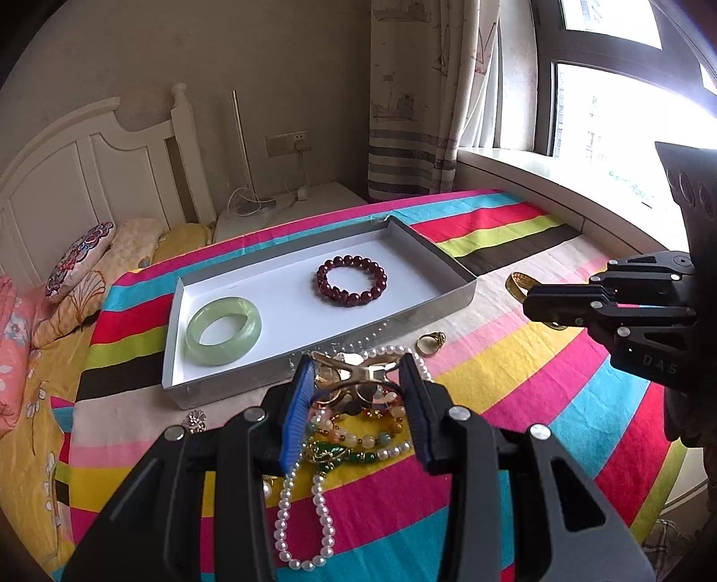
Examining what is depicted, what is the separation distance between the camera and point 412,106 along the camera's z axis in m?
0.71

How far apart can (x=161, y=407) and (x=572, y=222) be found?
682 millimetres

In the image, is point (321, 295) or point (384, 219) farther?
point (384, 219)

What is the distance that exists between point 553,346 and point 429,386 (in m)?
0.20

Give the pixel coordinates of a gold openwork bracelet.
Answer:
[354, 381]

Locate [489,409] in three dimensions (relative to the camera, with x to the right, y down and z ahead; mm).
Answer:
(98, 86, 176)

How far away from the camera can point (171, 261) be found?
1.262ft

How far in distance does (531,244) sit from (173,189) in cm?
112.6

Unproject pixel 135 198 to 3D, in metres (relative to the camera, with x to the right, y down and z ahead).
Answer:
(-0.861, -0.377, 0.764)

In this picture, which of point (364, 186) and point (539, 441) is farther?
point (364, 186)

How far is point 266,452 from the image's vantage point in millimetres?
67

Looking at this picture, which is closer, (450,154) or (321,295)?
(321,295)

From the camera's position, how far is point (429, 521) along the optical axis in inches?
4.74

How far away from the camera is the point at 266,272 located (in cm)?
32.9

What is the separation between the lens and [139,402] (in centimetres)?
18.6

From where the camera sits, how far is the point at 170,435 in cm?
6.2

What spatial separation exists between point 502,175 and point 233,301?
62.2 cm

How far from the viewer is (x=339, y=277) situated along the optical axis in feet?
1.02
